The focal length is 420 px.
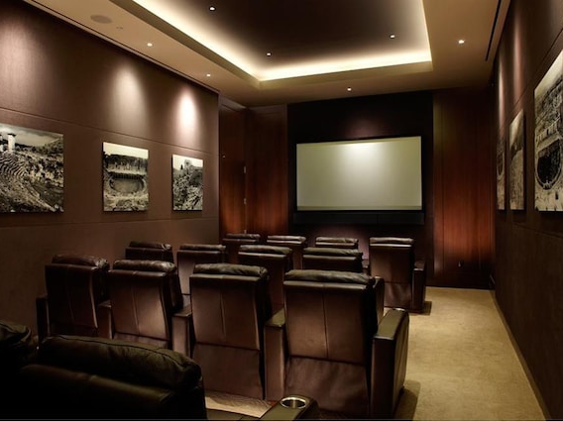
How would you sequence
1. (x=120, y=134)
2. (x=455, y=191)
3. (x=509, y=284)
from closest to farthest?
(x=509, y=284), (x=120, y=134), (x=455, y=191)

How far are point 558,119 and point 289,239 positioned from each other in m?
3.69

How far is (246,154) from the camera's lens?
8847mm

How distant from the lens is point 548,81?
2.51 meters

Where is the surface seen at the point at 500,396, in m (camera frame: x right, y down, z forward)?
(1.54, 1.31, 3.02)

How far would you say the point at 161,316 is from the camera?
2842mm

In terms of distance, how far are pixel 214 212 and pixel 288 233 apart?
1826 mm

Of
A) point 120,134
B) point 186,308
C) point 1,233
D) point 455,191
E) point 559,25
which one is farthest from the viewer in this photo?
point 455,191

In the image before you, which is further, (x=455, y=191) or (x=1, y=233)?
(x=455, y=191)

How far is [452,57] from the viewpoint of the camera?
5968 millimetres

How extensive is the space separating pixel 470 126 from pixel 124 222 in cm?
588

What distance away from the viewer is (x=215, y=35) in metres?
5.87

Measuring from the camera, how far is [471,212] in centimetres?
743

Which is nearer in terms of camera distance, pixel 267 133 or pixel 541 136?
pixel 541 136

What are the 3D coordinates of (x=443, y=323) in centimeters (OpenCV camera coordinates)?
(187, 130, 492)

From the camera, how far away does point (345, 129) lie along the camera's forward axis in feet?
27.0

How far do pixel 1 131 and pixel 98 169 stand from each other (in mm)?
1271

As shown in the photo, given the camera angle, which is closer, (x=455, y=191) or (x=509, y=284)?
(x=509, y=284)

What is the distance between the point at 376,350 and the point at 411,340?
84.8 inches

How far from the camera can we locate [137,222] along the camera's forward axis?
567cm

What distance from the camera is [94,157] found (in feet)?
16.4

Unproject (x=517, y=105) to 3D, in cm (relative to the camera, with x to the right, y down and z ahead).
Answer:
(212, -95, 383)

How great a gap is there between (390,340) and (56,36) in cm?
454
